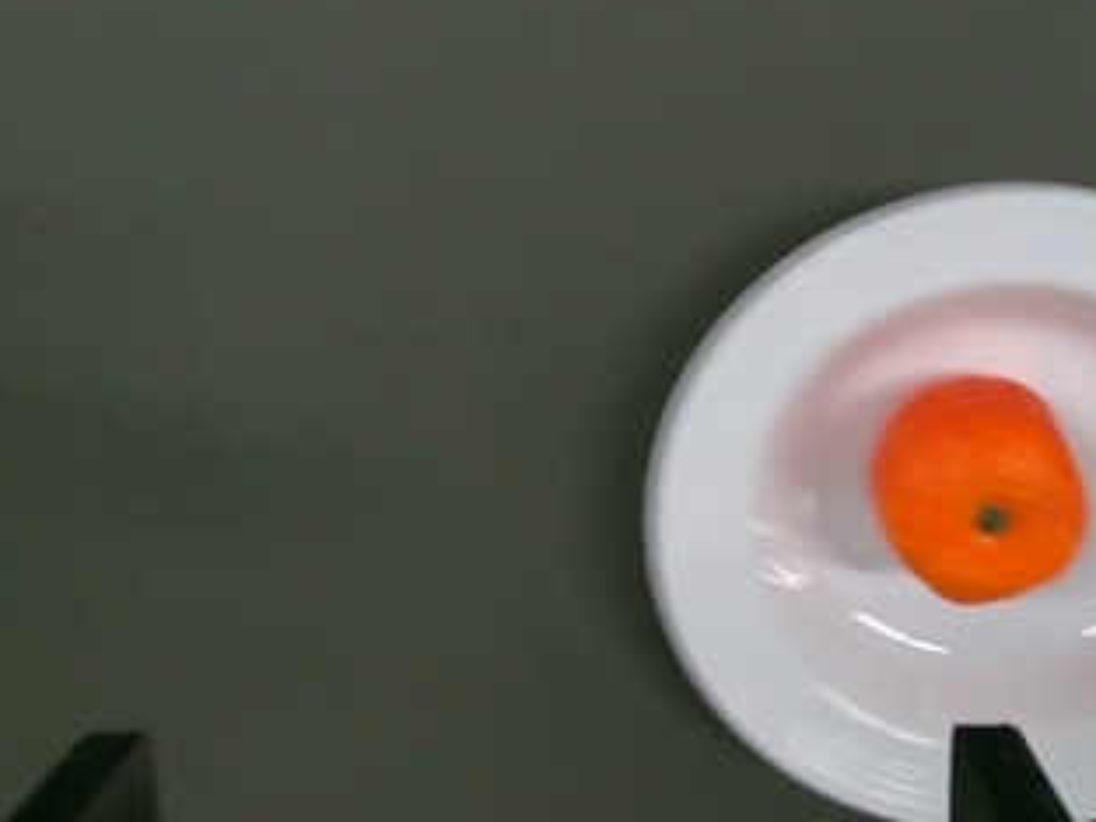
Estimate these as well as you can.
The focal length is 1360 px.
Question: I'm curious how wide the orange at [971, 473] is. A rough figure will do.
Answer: 6 centimetres

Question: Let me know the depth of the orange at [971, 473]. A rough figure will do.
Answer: 39 centimetres

